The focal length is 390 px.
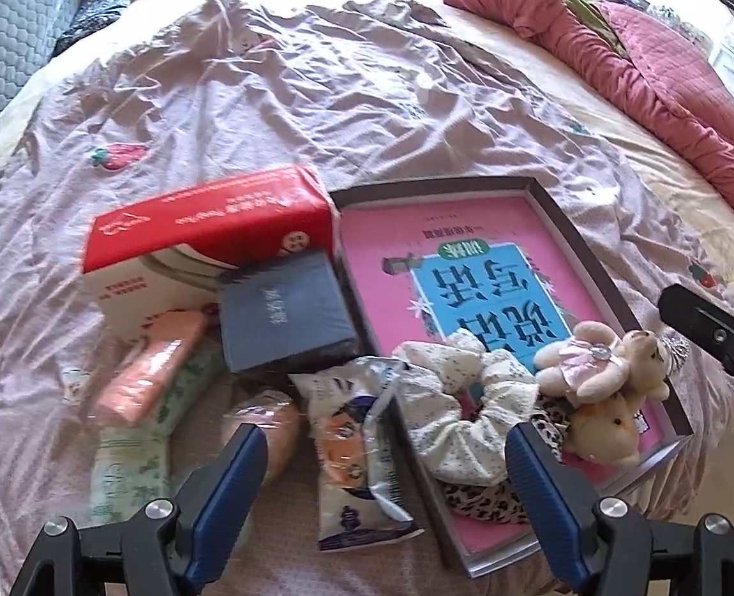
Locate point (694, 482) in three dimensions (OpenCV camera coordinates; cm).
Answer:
(32.9, 18.0, 25.7)

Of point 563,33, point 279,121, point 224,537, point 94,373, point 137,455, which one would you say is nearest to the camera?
point 224,537

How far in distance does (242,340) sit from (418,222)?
0.650 feet

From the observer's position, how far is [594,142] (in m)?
0.483

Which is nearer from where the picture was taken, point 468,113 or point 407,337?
point 407,337

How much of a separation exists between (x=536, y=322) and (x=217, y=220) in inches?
9.96

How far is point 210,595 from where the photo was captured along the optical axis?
167mm

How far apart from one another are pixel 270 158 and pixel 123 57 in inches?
16.07

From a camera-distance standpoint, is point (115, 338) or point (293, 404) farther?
point (115, 338)

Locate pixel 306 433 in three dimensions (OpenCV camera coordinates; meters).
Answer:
(-0.037, 0.080, 0.220)

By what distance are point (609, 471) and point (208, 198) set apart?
0.344 m

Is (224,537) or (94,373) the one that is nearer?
(224,537)

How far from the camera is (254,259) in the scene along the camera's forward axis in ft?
0.809

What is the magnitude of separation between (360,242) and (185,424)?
7.71 inches

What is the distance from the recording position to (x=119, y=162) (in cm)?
38.8

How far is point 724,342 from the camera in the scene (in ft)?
0.336

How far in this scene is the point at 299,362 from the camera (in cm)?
21.4

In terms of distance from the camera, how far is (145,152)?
0.401 meters

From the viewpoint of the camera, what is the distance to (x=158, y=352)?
209 millimetres

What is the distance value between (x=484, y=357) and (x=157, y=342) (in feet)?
0.683

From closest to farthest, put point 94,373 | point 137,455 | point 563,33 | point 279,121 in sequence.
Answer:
point 137,455 → point 94,373 → point 279,121 → point 563,33

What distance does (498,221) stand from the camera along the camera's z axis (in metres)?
0.363

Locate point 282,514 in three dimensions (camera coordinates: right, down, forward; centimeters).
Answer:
(-5.3, 12.8, 20.6)
